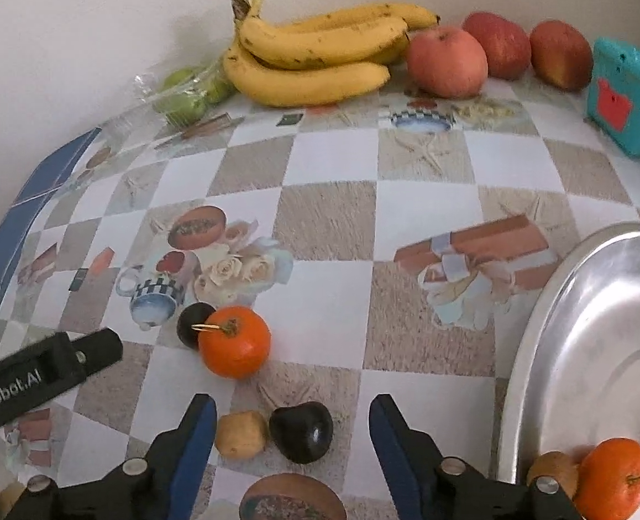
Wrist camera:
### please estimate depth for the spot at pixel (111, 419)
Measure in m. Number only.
0.169

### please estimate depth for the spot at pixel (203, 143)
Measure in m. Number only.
0.305

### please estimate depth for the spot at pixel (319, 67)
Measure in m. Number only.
0.274

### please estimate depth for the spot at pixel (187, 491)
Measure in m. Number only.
0.067

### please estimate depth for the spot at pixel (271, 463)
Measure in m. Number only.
0.139

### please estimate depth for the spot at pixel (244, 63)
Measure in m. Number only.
0.295

